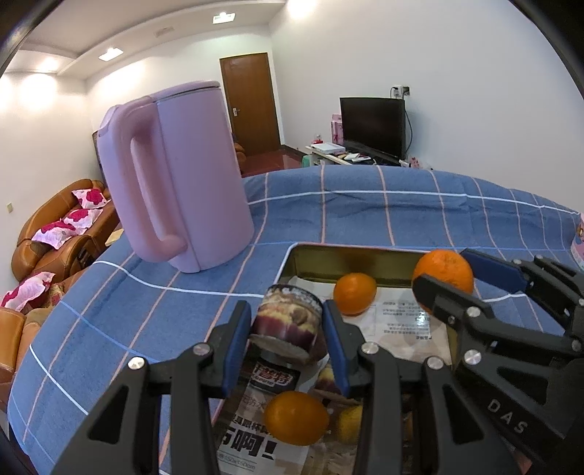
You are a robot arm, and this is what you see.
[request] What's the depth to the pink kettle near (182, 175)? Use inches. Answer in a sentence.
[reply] From where the picture was taken, the pink kettle near (182, 175) is about 7.7 inches away.
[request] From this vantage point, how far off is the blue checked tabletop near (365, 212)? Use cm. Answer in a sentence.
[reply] Looking through the camera, the blue checked tabletop near (365, 212) is about 28.9 centimetres away.
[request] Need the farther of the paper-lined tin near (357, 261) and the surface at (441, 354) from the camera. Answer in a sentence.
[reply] Of the two, the paper-lined tin near (357, 261) and the surface at (441, 354), the farther is the paper-lined tin near (357, 261).
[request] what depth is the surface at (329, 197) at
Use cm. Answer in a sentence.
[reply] Looking through the camera, the surface at (329, 197) is about 30.5 centimetres away.
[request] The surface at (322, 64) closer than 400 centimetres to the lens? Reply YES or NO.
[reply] YES
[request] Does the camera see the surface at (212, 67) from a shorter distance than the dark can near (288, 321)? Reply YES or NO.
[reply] NO
